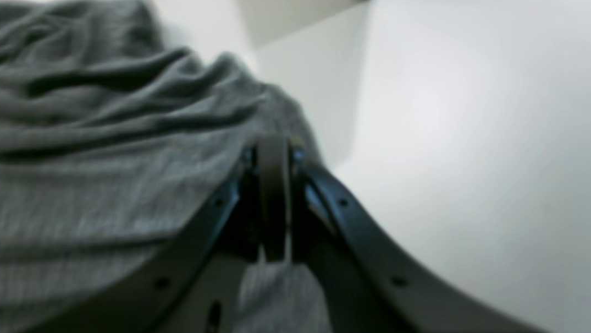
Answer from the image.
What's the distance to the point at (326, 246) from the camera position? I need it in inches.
Around 3.2 in.
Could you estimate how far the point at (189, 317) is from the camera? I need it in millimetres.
Estimated at 55 mm.
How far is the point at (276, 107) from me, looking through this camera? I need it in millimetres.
I'd say 277 mm.
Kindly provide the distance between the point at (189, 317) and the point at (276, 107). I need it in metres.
They're about 0.237 m apart.
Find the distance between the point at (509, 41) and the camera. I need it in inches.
Close to 15.9 in.
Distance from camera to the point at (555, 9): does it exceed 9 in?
yes
